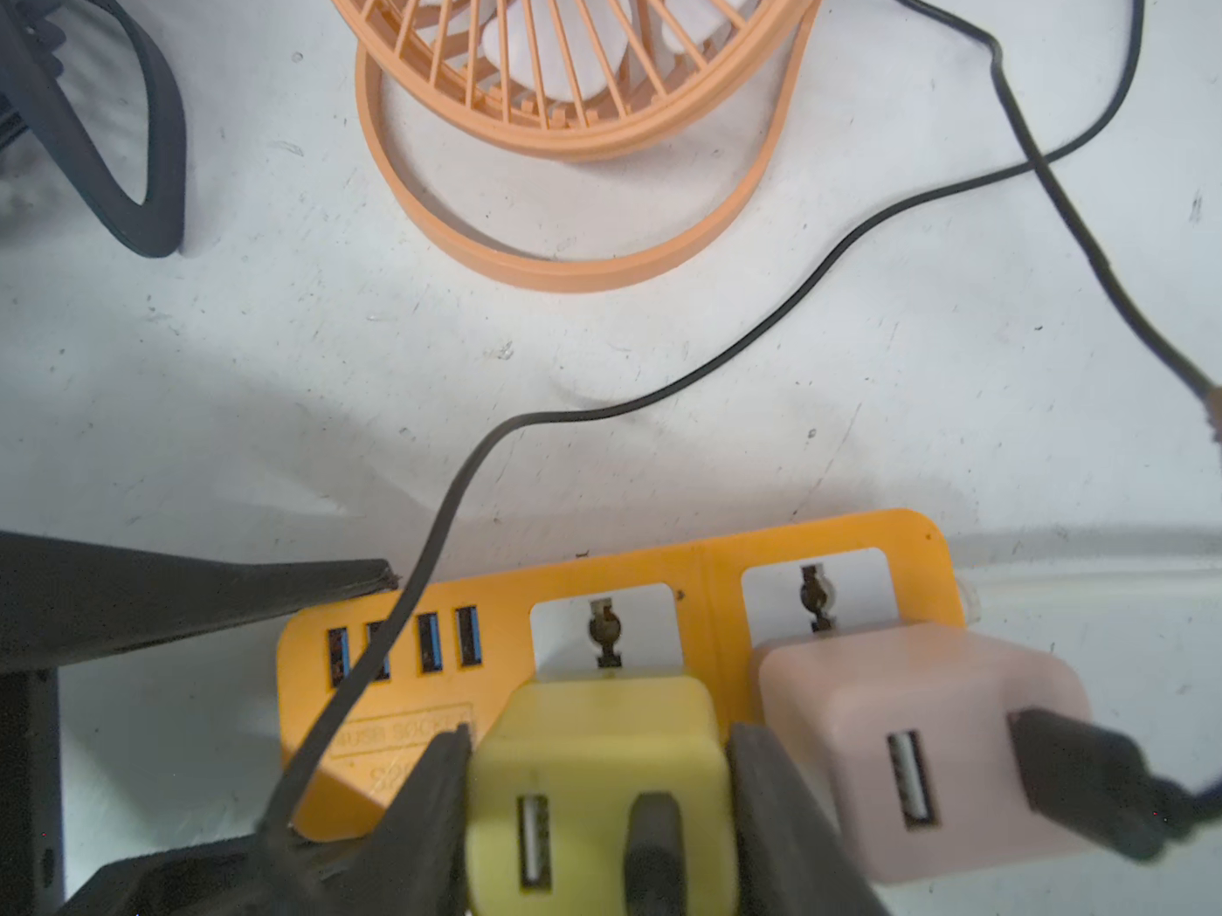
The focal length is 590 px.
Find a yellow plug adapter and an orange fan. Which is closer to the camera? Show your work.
Yellow plug adapter: pixel (600, 772), depth ≈ 7.8 cm
Orange fan: pixel (570, 4), depth ≈ 13.5 cm
Comparison: 7.8 < 13.5
Closer: yellow plug adapter
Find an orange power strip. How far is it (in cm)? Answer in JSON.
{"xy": [460, 659], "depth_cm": 13.9}
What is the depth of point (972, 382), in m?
0.17
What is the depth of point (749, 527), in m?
0.17
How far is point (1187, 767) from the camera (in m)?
0.15
